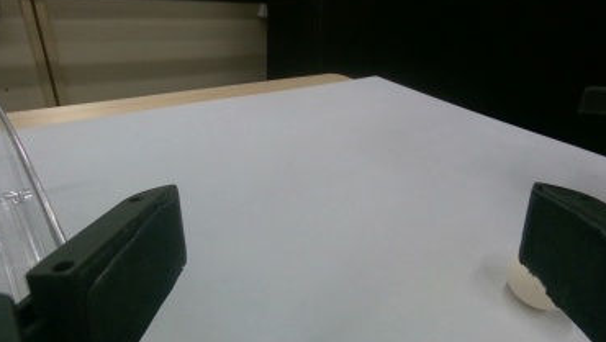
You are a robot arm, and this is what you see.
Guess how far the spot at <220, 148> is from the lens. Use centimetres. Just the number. 35.7
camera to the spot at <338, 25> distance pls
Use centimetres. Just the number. 133.8
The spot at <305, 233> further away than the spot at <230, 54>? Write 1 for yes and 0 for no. 0
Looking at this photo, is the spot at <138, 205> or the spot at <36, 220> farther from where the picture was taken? spot at <36, 220>
